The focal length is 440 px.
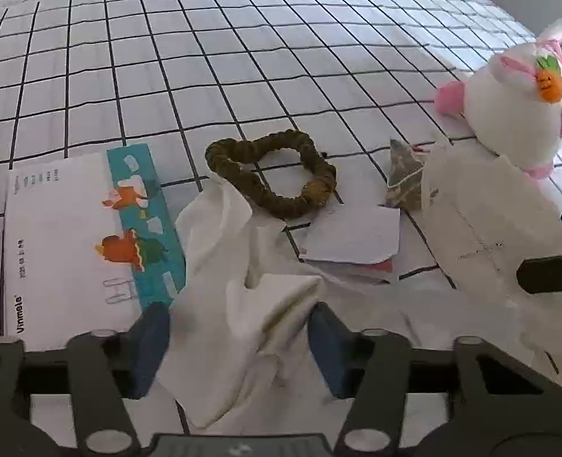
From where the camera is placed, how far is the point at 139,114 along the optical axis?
0.282 metres

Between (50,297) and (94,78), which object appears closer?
(50,297)

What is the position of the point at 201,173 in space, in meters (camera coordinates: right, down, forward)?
(-0.046, -0.032, 0.255)

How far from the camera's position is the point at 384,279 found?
0.225 meters

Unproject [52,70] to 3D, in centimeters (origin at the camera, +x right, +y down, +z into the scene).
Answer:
(-18.4, -12.8, 30.6)

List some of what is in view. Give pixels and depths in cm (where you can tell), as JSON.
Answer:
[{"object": "bunched white cloth", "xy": [243, 285]}, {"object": "checked tablecloth", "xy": [184, 50], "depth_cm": 34.3}, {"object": "brown scrunchie", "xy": [273, 174], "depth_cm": 26.3}]

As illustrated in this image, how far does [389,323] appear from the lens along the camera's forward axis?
20.7 cm

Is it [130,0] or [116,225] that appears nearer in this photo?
[116,225]

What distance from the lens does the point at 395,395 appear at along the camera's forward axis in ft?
0.239

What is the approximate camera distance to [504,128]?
0.277m

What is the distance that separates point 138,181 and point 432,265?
164 mm

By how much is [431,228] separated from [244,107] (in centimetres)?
15.2

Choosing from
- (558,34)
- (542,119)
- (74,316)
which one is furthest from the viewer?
(558,34)

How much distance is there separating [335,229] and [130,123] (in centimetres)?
15.2

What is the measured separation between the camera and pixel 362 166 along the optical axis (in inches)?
10.99

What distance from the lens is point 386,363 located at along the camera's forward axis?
0.084 meters

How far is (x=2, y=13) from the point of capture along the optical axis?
0.363 metres

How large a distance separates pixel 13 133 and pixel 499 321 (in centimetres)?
32.3
